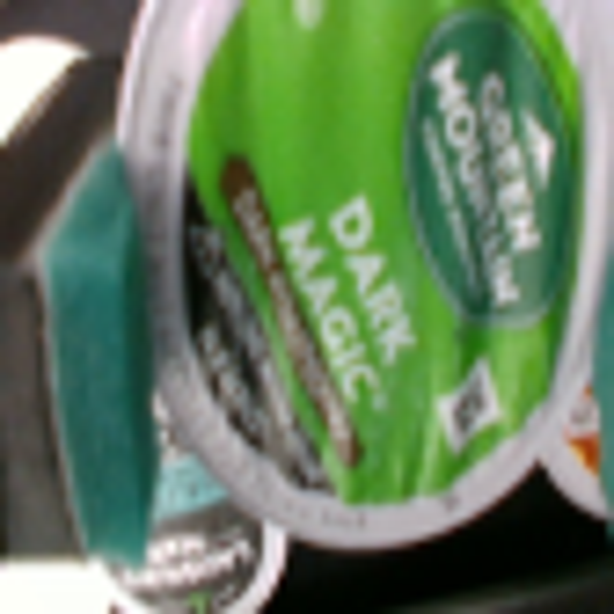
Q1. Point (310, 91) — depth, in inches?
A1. Around 3.4 in.

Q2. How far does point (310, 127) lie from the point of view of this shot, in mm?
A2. Around 88 mm.

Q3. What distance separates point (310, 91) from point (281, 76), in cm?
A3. Around 0.5 cm.

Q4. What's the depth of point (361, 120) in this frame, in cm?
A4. Around 8.8 cm.

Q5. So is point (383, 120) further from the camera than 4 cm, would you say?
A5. Yes.

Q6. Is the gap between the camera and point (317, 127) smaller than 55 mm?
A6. No.

